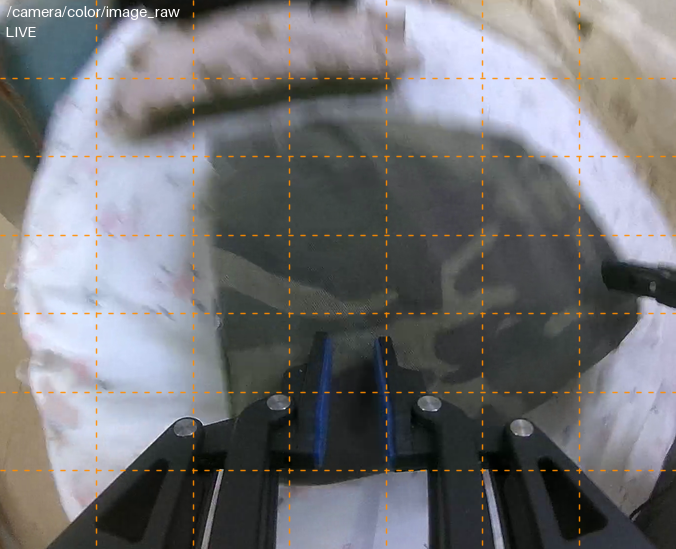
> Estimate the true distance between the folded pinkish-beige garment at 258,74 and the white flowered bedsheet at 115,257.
0.211 m
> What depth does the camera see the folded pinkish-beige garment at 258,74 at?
0.243 m
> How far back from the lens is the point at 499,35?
0.496 m
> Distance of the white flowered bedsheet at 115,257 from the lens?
0.190 m
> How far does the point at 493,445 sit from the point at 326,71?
0.326 m
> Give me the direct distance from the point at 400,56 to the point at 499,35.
0.517 m
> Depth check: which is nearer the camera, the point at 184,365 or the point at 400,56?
the point at 184,365
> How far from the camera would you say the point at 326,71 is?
0.263 m
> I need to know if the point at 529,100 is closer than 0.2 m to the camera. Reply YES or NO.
NO
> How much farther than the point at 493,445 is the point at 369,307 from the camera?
0.087 m
